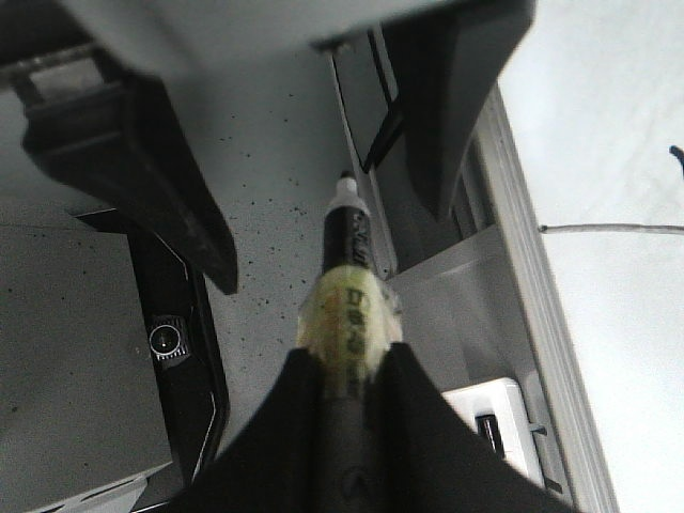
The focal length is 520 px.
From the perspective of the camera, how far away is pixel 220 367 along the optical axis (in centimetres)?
100.3

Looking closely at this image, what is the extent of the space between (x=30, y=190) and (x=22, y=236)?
0.525 meters

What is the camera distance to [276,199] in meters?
1.131

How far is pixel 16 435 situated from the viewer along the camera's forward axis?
1.654 feet

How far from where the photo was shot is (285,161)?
1.156 m

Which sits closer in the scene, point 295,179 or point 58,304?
point 58,304

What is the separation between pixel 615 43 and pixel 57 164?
24.3 cm

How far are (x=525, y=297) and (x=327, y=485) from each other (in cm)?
20.5

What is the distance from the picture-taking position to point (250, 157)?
1146 millimetres

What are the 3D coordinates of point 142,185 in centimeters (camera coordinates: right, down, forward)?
(-4.5, -1.3, 11.7)

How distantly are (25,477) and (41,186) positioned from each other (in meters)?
0.715

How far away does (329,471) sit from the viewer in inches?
3.68

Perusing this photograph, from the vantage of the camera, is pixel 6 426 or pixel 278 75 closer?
pixel 6 426

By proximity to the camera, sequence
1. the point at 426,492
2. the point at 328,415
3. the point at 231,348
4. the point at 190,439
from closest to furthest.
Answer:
the point at 426,492, the point at 328,415, the point at 190,439, the point at 231,348

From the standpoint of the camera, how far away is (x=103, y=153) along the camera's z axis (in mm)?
107

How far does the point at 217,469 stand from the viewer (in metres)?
0.071

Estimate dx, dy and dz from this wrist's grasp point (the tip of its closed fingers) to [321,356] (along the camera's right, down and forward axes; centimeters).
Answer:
(-0.6, -0.7, -0.1)

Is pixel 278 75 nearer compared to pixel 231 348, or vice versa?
pixel 231 348

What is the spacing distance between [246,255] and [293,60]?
1.547 feet

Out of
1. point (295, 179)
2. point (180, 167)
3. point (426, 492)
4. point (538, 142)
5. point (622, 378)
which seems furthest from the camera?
point (295, 179)

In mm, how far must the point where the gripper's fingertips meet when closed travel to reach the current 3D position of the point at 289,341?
966

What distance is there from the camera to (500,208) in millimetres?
280

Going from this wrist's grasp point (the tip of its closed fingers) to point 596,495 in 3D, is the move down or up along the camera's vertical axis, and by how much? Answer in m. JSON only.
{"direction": "down", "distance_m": 0.088}

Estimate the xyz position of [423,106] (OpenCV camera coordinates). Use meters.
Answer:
(0.020, -0.036, 0.137)

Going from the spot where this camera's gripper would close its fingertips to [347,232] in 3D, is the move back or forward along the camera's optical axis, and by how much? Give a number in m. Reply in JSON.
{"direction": "forward", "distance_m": 0.034}

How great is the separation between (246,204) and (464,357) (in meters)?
0.732

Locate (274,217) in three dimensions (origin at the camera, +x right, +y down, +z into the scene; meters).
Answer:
(-0.154, -0.060, 1.119)
